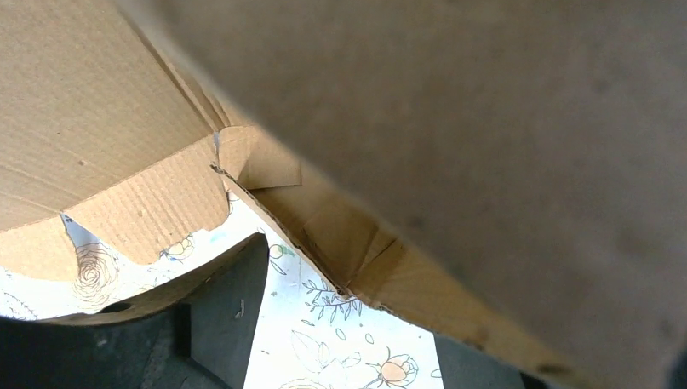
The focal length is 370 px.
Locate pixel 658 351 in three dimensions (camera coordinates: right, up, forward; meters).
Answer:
(0.035, -0.017, 0.040)

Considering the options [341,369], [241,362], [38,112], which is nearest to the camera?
[241,362]

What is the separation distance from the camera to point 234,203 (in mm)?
213

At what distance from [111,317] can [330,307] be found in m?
0.14

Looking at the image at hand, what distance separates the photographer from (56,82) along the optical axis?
12.5 cm

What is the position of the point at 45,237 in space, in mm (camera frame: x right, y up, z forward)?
(-166, -24, 203)

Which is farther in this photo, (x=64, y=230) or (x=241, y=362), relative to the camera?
(x=64, y=230)

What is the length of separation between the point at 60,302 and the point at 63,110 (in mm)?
139

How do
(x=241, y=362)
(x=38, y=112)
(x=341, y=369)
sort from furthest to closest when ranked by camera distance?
(x=341, y=369) > (x=38, y=112) > (x=241, y=362)

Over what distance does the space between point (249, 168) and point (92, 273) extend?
116mm

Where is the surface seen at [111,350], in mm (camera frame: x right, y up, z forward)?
(-33, -22, 52)

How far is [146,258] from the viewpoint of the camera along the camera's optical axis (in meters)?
0.21

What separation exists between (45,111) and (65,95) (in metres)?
0.01

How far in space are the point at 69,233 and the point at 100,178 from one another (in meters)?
0.05

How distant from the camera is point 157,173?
0.21m

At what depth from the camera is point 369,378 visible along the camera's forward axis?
7.60 inches

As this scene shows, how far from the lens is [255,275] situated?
0.13m

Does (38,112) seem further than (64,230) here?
No

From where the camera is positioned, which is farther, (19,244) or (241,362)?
(19,244)

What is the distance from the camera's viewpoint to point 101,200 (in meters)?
0.20

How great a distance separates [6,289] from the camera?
221 millimetres

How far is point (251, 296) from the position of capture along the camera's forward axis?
12.4 centimetres

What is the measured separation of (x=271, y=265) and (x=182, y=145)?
0.271 ft
